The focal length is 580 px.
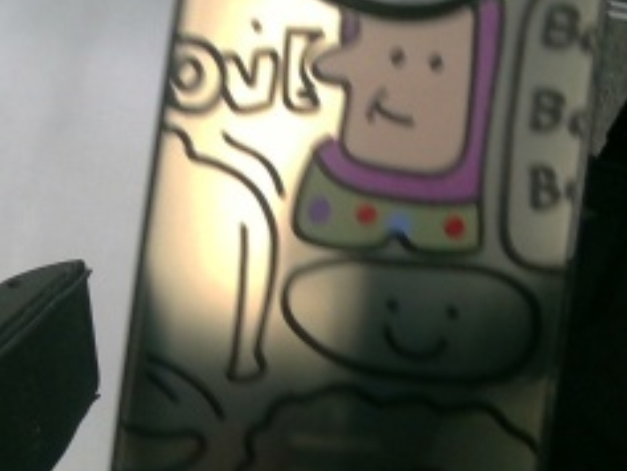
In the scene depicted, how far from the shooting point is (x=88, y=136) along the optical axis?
21.4 centimetres

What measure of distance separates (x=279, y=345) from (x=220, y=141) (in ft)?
0.126

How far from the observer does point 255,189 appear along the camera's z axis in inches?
4.11

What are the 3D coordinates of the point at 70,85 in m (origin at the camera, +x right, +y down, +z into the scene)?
(-0.095, -0.058, 0.223)

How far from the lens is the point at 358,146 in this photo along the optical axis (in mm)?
104

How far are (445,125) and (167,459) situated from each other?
7.8 centimetres

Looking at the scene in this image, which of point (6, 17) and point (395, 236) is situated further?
point (6, 17)

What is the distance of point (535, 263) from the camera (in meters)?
0.102

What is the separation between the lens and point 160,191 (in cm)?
10.5

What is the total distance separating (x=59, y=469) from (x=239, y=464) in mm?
92

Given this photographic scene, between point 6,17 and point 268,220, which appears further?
point 6,17

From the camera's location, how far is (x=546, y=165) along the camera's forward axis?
0.102 m

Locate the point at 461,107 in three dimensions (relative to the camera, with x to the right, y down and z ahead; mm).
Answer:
(26, -23, 103)

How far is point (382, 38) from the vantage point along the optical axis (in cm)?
10.4

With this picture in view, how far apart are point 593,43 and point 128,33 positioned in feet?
0.625

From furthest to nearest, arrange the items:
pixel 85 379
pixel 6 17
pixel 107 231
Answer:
pixel 6 17 → pixel 107 231 → pixel 85 379

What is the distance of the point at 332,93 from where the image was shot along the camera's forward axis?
0.342 ft

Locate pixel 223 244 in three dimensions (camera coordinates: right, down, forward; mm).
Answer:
(-16, 2, 104)

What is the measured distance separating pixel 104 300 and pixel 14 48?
0.115m

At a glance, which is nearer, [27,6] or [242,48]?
[242,48]

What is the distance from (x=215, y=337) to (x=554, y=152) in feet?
0.227

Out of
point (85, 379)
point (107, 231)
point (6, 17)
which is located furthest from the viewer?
point (6, 17)

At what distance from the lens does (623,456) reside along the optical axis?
0.727 feet
